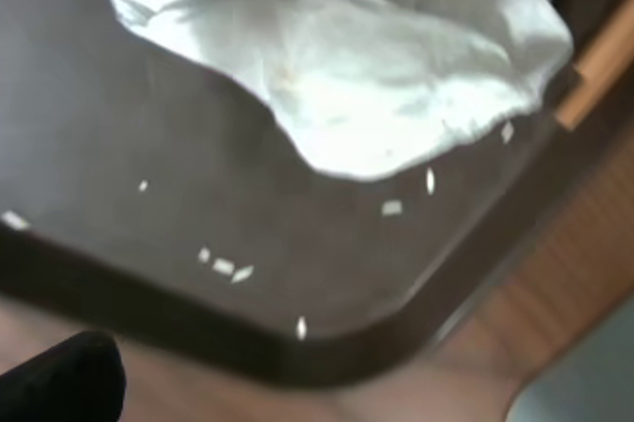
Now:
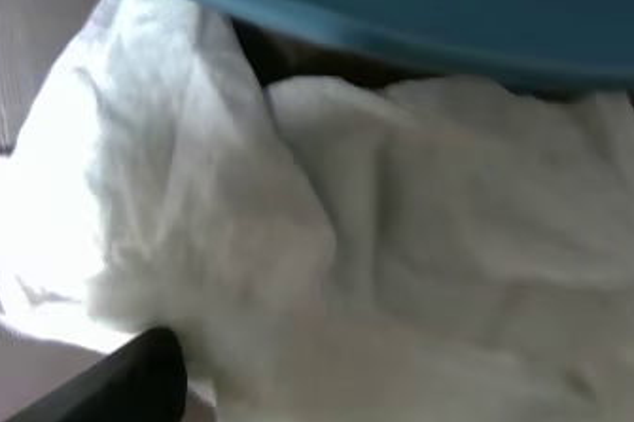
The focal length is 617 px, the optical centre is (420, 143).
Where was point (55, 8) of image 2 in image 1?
out of view
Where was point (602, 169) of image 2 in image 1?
out of view
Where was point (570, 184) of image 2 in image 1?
out of view
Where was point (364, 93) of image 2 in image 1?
out of view
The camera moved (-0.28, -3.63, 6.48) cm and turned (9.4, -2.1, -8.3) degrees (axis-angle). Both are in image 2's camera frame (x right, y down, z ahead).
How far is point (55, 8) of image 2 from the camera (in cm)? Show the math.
In image 1: out of view, so can't triangulate
Depth by eye ≈ 8.0 cm
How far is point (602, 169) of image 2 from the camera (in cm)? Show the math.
In image 1: out of view, so can't triangulate
Depth by eye ≈ 10.5 cm
